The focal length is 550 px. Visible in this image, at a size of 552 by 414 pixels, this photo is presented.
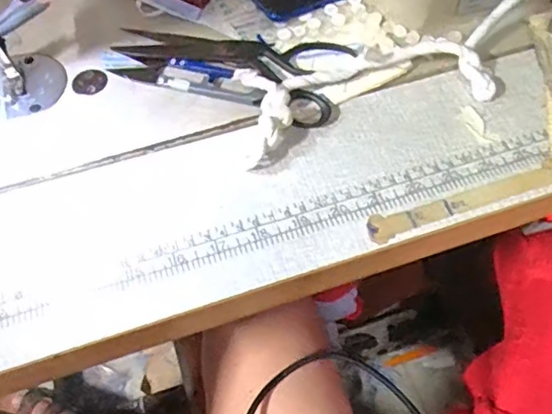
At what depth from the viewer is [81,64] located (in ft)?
1.33

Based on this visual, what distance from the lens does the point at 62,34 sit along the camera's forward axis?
1.379 ft

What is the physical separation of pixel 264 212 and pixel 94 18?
219 millimetres

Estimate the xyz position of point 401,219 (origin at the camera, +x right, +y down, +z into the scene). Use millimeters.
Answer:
(76, 8, 328)

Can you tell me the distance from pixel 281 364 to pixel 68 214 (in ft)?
0.69

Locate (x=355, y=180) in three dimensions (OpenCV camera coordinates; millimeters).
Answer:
(50, -16, 343)

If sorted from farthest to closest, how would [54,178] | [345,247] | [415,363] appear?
[415,363]
[54,178]
[345,247]

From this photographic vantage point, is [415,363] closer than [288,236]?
No

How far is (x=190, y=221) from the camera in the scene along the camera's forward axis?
0.33 meters

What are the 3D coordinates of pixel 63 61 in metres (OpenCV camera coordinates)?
(-0.154, -0.106, 0.403)

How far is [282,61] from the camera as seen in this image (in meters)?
0.40

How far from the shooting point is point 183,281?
1.037 ft

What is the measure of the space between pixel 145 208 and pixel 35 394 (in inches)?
28.87

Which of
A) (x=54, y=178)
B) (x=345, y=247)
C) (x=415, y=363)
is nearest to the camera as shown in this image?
(x=345, y=247)

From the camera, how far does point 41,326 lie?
0.996 feet

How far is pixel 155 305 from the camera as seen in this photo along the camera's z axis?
308mm

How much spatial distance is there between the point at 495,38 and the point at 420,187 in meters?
0.14

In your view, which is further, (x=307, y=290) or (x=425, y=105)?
(x=425, y=105)

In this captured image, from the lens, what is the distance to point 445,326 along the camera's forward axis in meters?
0.96

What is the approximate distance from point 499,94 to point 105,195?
0.892 feet

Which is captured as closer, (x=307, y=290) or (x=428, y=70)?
(x=307, y=290)

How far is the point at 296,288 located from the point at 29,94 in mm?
234

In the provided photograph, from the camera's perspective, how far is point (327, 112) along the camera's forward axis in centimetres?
36.8
